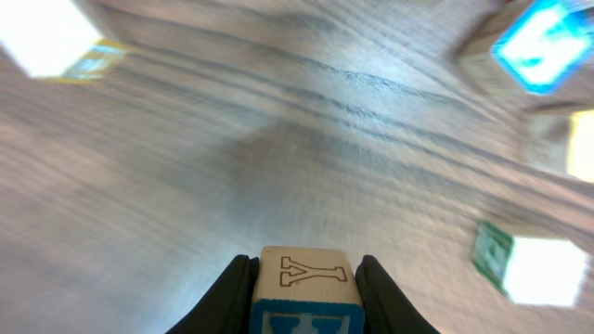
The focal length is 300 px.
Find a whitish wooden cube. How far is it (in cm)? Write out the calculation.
Position in the image: (306, 301)
Endpoints: (254, 290), (357, 290)
Apparent span = 357 − 254 = 103 px
Physical span ≈ 2.6 cm
Distance from the camera = focal length × physical span ÷ apparent span = 300 × 2.6 ÷ 103 = 7.6 cm
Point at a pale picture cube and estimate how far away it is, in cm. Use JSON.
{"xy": [524, 52], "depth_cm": 12.7}
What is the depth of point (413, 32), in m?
0.15
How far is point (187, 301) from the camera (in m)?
0.19
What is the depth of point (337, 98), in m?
0.16
